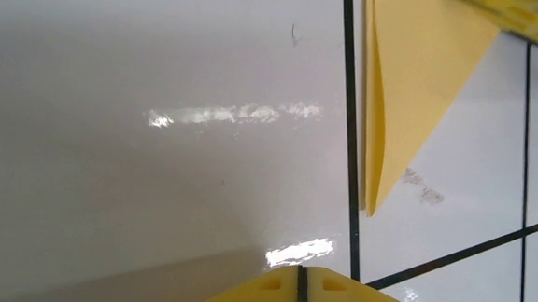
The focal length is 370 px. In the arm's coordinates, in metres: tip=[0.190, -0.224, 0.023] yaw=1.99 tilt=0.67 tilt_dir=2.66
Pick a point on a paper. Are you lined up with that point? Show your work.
Paper: at (410, 56)
Spot straight below the gripper: (275, 266)
Error right in the image: about 0.052 m
Error up in the image: about 0.065 m
Image right, in the arm's axes = (cos(yaw), sin(yaw)) = (cos(1.99), sin(1.99)) = (-0.407, 0.913)
Image up, in the arm's axes = (-sin(yaw), cos(yaw)) = (-0.913, -0.407)
Move = error right * image right + error up * image up = 0.052 * (-0.407, 0.913) + 0.065 * (-0.913, -0.407) = (-0.081, 0.021) m
Goal = tip + move = (0.190, -0.224) + (-0.081, 0.021) = (0.109, -0.203) m
Distance to move = sqrt((-0.081)^2 + 0.021^2) = 0.084 m
Lined up (within 0.02 m)? 0.084 >= 0.02, so no
